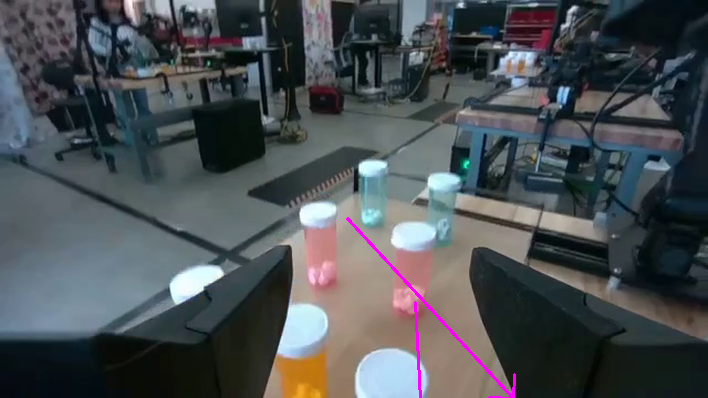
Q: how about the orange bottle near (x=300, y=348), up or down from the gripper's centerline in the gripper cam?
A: down
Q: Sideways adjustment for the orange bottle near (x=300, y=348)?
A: left 3.3 cm
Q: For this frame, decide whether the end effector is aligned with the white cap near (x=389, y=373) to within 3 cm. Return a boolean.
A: false
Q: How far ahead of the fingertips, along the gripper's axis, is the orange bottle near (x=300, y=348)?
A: ~2.1 cm
